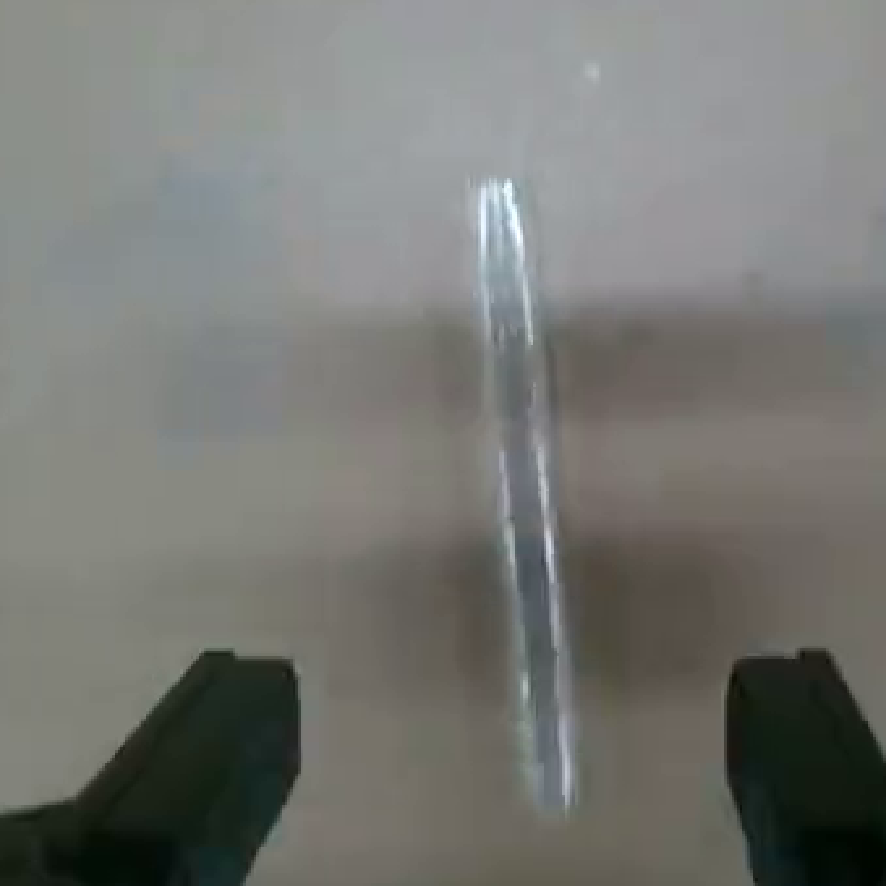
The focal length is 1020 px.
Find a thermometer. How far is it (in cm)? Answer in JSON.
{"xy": [524, 492], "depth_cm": 28.3}
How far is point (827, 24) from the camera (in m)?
0.271
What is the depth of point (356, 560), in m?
0.285
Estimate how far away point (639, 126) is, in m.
0.273
